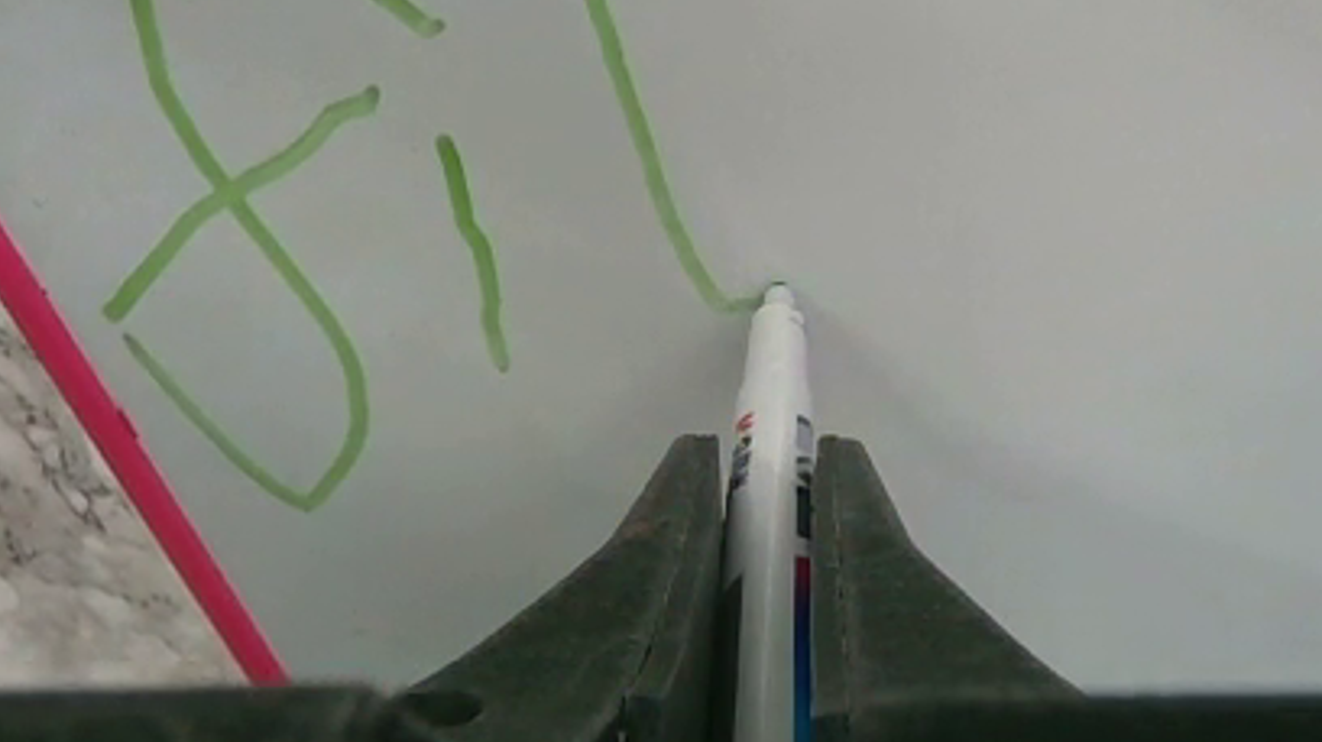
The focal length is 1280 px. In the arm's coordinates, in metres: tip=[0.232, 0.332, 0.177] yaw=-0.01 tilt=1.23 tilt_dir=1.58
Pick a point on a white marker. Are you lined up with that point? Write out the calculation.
White marker: pixel (766, 461)
Where the gripper would land if it went straight down: (780, 473)
Offset right in the picture ≈ 0.000 m
Offset up in the picture ≈ -0.001 m
Picture right, in the arm's axes = (cos(yaw), sin(yaw)) = (cos(-0.01), sin(-0.01)) = (1.000, -0.010)
Picture up, in the arm's axes = (-sin(yaw), cos(yaw)) = (0.010, 1.000)
Move = offset right * picture right + offset up * picture up = 0.000 * (1.000, -0.010) + (-0.001) * (0.010, 1.000) = (0.000, -0.001) m
Target = tip + move = (0.232, 0.332) + (0.000, -0.001) = (0.232, 0.331) m
Length of the move = sqrt(0.000^2 + (-0.001)^2) = 0.001 m
Lined up (within 0.02 m)? 0.001 < 0.02, so yes
